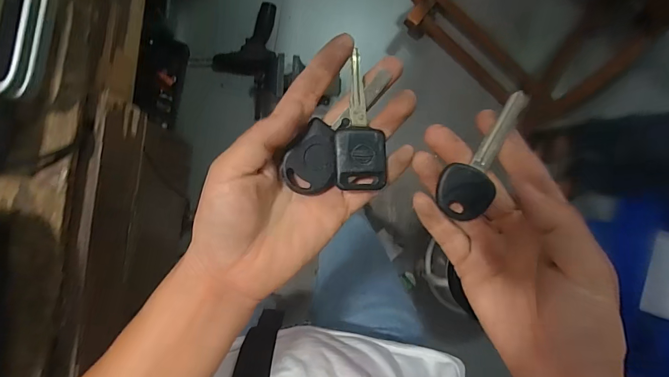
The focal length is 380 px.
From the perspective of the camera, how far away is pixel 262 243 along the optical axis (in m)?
0.210

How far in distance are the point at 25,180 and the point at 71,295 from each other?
0.136 metres

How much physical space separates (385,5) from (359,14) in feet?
0.282

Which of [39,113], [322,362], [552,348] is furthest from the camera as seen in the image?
[39,113]

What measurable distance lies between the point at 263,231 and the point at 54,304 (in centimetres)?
34.5

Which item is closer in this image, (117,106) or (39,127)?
(39,127)

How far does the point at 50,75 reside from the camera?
1.299ft

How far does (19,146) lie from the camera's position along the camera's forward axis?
15.74 inches

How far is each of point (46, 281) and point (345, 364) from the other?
32.8 cm

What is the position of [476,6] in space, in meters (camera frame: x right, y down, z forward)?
(0.463, -0.593, 1.240)

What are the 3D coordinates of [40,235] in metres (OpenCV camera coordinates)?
(-0.315, 0.050, 0.408)

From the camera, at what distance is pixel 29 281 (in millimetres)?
393

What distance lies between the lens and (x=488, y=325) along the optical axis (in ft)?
0.690

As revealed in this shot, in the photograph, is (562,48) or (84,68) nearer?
(84,68)

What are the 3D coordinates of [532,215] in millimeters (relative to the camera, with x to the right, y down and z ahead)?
(97, 13, 188)

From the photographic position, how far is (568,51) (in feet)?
4.056

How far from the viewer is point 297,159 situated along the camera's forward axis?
0.211 m

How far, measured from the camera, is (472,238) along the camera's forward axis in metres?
0.223

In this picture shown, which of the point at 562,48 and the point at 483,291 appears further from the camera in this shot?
the point at 562,48

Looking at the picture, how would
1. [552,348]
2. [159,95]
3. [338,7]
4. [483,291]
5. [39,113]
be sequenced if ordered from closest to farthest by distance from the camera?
[552,348], [483,291], [39,113], [159,95], [338,7]

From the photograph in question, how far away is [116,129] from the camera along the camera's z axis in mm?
470

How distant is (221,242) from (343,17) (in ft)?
3.880

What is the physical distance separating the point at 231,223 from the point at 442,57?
116.8cm
